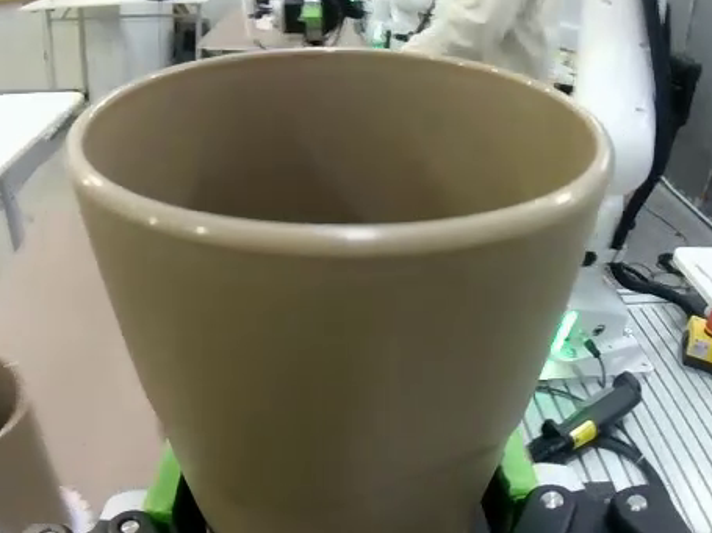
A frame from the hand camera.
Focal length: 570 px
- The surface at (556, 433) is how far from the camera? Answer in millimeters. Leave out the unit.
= 681
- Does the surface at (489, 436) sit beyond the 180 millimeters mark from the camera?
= Nope.
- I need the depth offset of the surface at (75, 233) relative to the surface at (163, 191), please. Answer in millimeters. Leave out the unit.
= 650
